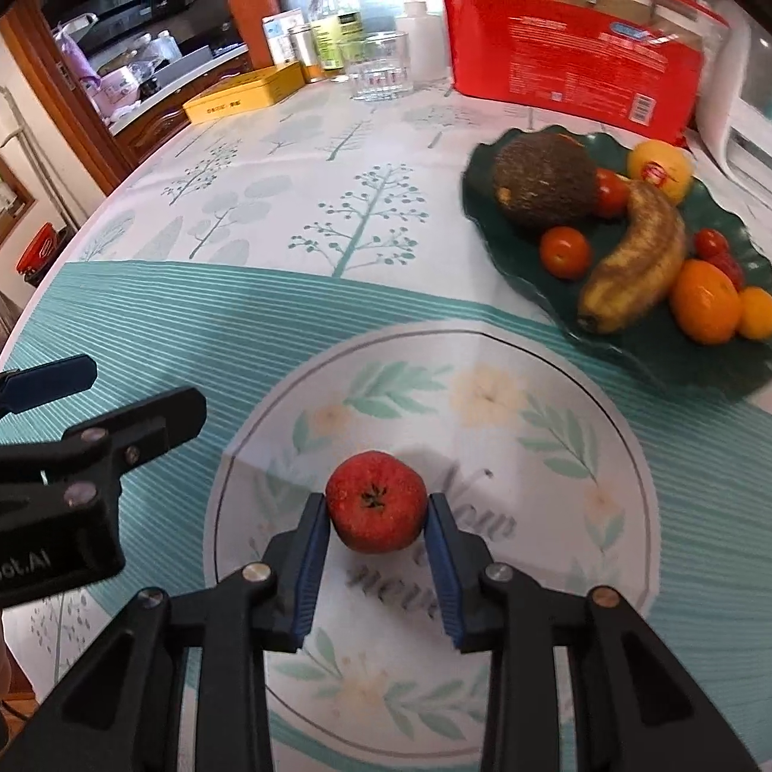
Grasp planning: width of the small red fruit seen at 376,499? 32 mm
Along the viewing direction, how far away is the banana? 122 mm
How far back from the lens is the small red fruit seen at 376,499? 108 mm
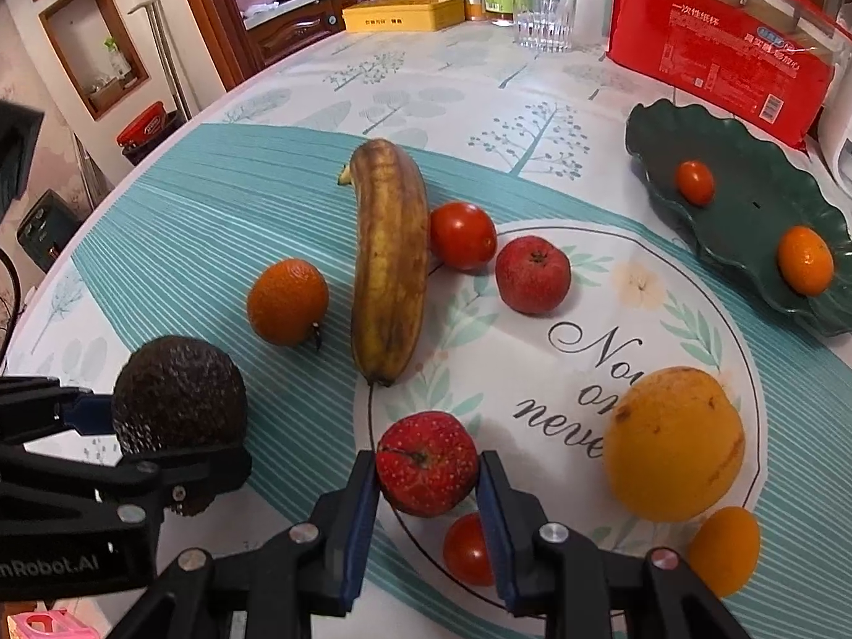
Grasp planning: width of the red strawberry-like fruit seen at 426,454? 30 mm
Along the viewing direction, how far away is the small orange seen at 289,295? 150 mm
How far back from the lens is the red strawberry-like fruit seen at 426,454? 102 mm
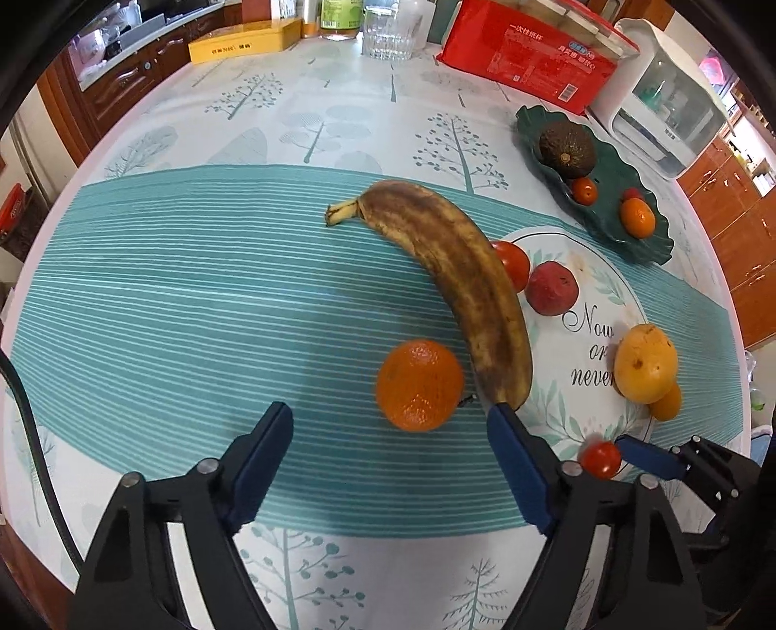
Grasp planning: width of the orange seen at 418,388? 36 mm
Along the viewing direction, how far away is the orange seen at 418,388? 116 mm
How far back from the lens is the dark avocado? 192 mm
